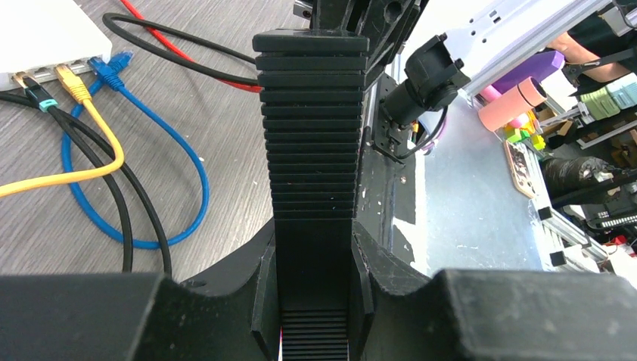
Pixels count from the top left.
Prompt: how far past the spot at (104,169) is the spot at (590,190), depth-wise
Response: The additional distance from the camera to the spot at (590,190), beyond the spot at (104,169), is 258.6 centimetres.

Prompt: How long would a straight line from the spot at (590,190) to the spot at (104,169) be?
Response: The spot at (104,169) lies at a distance from the spot at (590,190) of about 361.4 centimetres.

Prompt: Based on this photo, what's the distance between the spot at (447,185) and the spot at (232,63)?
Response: The straight-line distance between the spot at (447,185) and the spot at (232,63) is 41.3 centimetres.

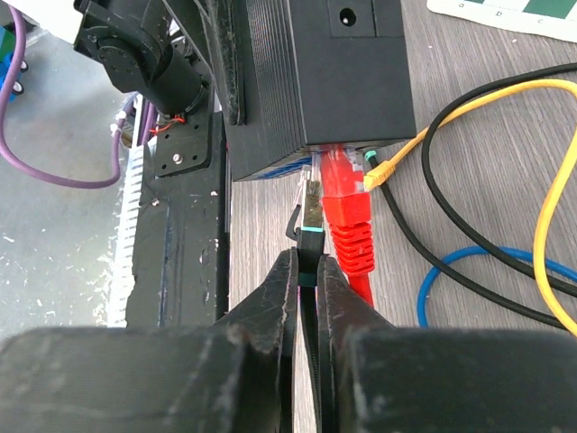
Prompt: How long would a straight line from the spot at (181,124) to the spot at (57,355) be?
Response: The spot at (57,355) lies at a distance from the spot at (181,124) of about 44.6 centimetres.

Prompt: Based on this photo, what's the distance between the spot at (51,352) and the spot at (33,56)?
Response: The straight-line distance between the spot at (51,352) and the spot at (33,56) is 81.5 centimetres.

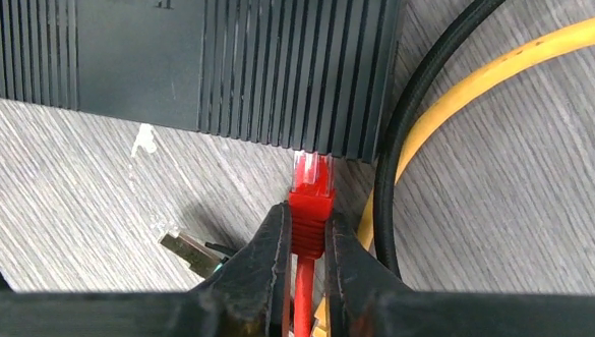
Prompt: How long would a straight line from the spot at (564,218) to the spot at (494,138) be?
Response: The spot at (494,138) lies at a distance from the spot at (564,218) of about 3.3 centimetres.

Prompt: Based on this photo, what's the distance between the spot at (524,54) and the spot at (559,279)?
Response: The straight-line distance between the spot at (524,54) and the spot at (559,279) is 7.6 centimetres.

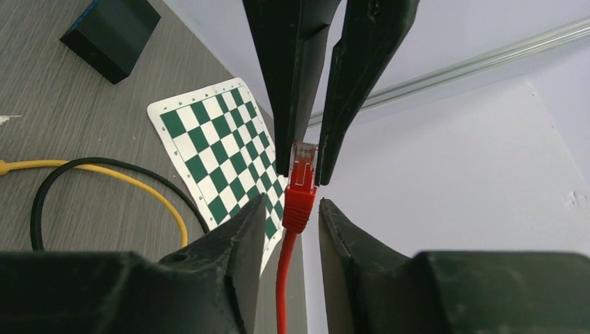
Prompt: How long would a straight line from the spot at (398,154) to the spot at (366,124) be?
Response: The spot at (366,124) lies at a distance from the spot at (398,154) of about 13.0 centimetres.

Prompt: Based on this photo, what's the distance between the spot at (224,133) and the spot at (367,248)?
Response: The straight-line distance between the spot at (224,133) and the spot at (367,248) is 50.0 centimetres.

